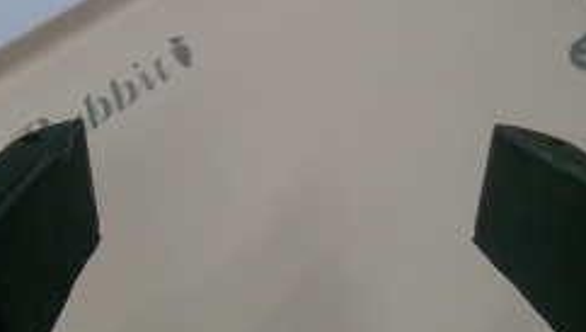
Which has more distance from the camera: the surface at [61, 323] or the tray at [320, 119]? Format: JSON
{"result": "tray at [320, 119]"}
From where this photo was taken, how far away is the surface at [299, 202] in centimetres? No need to be exact. Format: JSON
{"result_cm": 20}
What distance is the surface at [277, 30] from the camera at in centimetres? No need to be exact. Format: JSON
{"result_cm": 25}
Tell me the distance from the viewpoint to the surface at [274, 153]. Use centimetres. No need to be exact. Format: JSON
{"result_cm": 21}
